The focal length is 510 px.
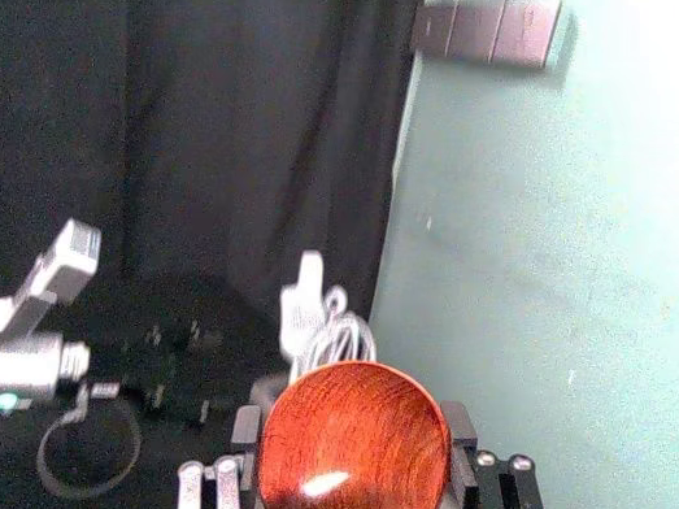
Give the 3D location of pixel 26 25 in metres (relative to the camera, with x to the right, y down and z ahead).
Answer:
(-0.417, -0.306, 0.646)

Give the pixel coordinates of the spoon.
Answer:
[356,421]

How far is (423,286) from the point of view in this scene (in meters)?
0.988

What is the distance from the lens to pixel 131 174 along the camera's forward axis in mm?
817

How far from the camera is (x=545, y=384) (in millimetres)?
829

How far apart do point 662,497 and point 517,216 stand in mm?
436

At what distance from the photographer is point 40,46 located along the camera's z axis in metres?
0.664

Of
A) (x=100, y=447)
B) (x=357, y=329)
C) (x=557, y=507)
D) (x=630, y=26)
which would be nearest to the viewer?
(x=357, y=329)

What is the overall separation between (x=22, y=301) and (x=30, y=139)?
0.461 m

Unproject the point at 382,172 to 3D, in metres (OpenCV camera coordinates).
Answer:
(0.081, -0.158, 0.978)

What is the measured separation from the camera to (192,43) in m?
0.782

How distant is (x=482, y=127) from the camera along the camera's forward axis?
2.846ft

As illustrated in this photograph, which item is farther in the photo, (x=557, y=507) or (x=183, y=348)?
(x=557, y=507)

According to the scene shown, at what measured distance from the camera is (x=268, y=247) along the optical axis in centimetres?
99.2

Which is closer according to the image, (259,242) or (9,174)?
(9,174)

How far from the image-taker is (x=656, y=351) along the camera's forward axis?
27.91 inches

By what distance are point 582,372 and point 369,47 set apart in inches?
25.19

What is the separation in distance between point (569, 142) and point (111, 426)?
2.351 ft
